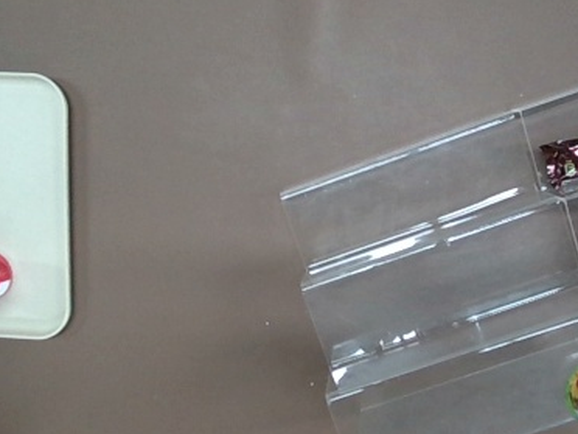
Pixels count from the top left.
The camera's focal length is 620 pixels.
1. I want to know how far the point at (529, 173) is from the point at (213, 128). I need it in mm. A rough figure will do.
293 mm.
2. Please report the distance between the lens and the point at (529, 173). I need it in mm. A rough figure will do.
543 mm.
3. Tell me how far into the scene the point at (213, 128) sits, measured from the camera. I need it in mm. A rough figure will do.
585 mm.
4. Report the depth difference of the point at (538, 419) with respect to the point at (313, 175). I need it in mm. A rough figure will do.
-115 mm.
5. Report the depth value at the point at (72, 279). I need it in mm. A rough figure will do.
623 mm.
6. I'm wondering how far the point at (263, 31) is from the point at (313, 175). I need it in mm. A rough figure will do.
136 mm.
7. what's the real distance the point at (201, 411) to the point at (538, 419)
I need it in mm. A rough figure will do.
324 mm.
